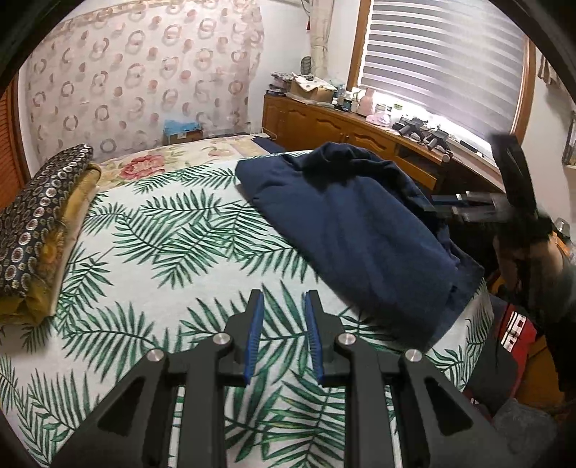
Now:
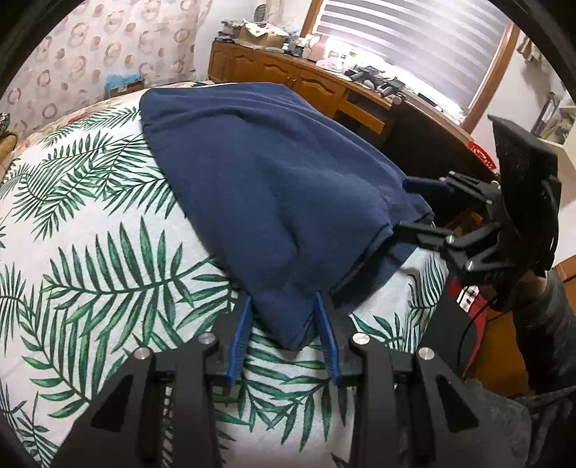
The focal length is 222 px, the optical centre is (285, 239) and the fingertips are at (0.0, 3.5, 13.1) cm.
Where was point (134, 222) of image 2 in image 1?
[274, 284]
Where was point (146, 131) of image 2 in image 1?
[258, 200]
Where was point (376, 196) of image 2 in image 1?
[447, 256]
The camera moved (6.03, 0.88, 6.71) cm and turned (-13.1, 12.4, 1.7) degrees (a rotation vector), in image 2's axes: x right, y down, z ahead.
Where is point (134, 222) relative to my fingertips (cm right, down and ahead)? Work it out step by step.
In image 1: (274, 284)
Lens distortion: too large to triangulate
Depth by eye ≈ 14.0 cm
Right of the camera ≈ -11.6 cm
Down from the camera ≈ -1.3 cm
Offset = (right, down, depth) - fingertips = (-11.6, -1.3, 14.0) - (0.0, 3.5, 13.1) = (-11.6, -4.8, 0.9) cm
Between the fingers? no
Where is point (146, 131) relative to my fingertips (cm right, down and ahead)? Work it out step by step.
In image 1: (258, 200)
Lens distortion: too large to triangulate
Depth by eye ≈ 19.8 cm
Right of the camera ≈ -16.2 cm
Down from the camera ≈ -12.5 cm
Offset = (right, down, depth) - fingertips = (-16.2, -12.5, 19.8) - (0.0, 3.5, 13.1) = (-16.2, -16.0, 6.7) cm
Between the fingers? no
